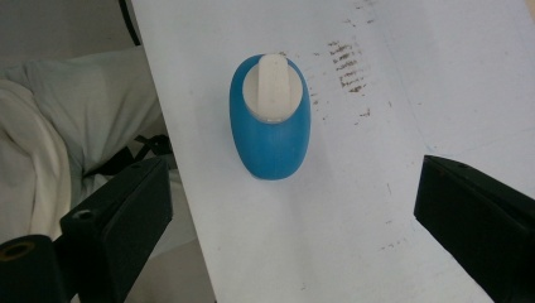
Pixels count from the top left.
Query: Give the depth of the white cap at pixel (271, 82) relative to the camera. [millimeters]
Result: approximately 141 millimeters
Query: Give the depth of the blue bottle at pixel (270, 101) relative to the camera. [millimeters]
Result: approximately 143 millimeters
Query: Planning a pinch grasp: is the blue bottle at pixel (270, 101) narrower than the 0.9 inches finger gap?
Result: no
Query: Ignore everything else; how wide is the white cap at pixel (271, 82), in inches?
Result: approximately 1.3 inches
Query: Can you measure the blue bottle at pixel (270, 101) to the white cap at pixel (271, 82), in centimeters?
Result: approximately 1.0 centimeters
